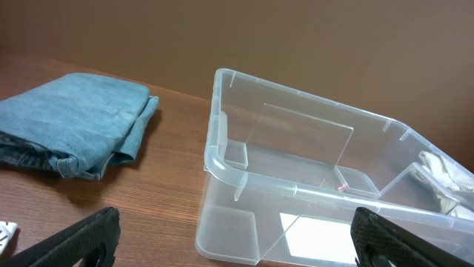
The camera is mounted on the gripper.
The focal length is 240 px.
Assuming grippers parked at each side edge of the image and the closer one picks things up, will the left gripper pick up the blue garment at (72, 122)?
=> yes
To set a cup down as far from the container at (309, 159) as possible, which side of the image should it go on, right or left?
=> left
